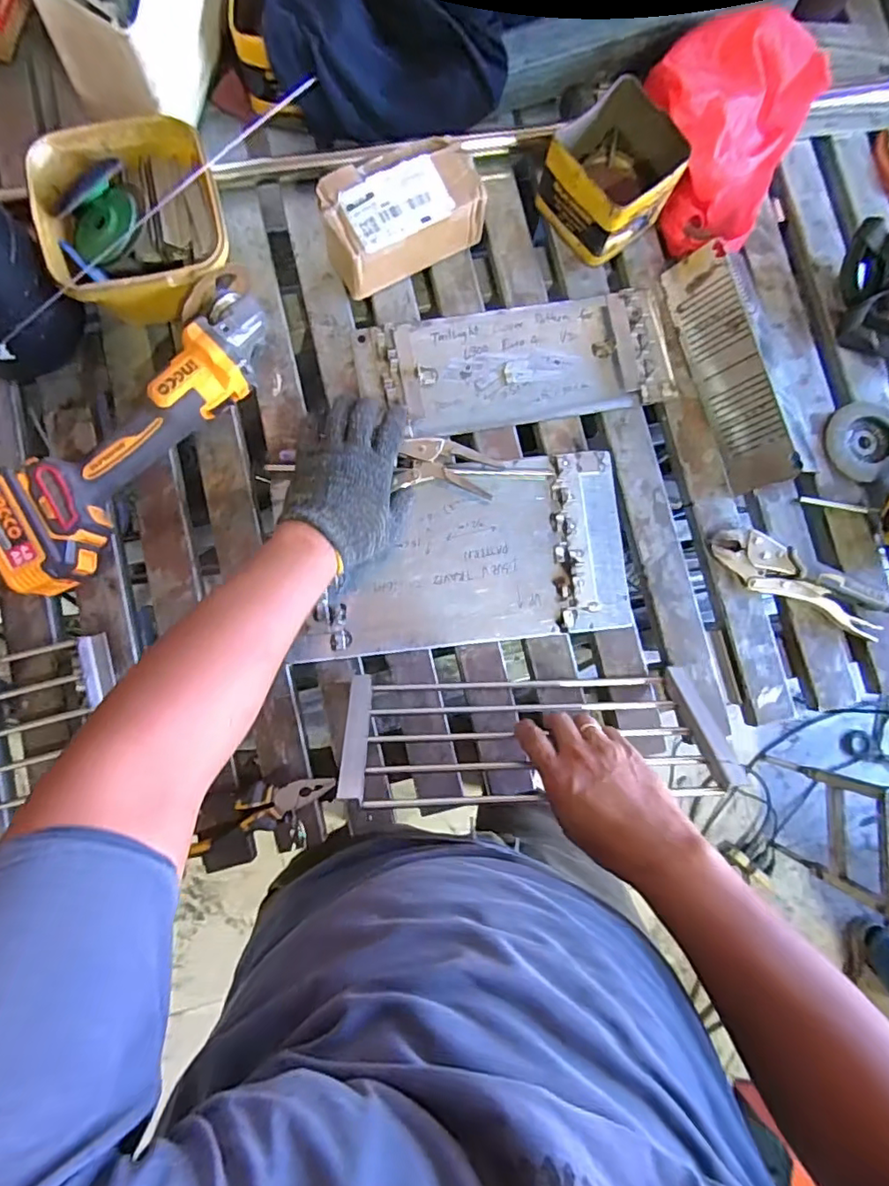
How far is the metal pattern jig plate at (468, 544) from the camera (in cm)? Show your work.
Endpoints: (345, 598), (625, 567)
Real size ≈ 31.1 cm
Size in the image = √((625 − 345)² + (598 − 567)²) = 282 px
Focal length ≈ 550 px
Distance from the camera = focal length × real size / size in the image = 550 × 31.1 / 282 = 60.7 cm
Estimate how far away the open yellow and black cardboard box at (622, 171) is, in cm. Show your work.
Endpoints: (549, 224), (671, 121)
Real size ≈ 18.0 cm
Size in the image = √((671 − 549)² + (224 − 121)²) = 160 px
Distance from the camera = focal length × real size / size in the image = 550 × 18.0 / 160 = 61.9 cm
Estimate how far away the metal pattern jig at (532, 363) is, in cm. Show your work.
Endpoints: (360, 388), (665, 346)
Real size ≈ 35.1 cm
Size in the image = √((665 − 360)² + (388 − 346)²) = 308 px
Distance from the camera = focal length × real size / size in the image = 550 × 35.1 / 308 = 62.7 cm
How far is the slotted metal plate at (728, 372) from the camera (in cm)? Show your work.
Endpoints: (693, 255), (777, 483)
Real size ≈ 27.7 cm
Size in the image = √((777 − 693)² + (483 − 255)²) = 243 px
Distance from the camera = focal length × real size / size in the image = 550 × 27.7 / 243 = 62.7 cm
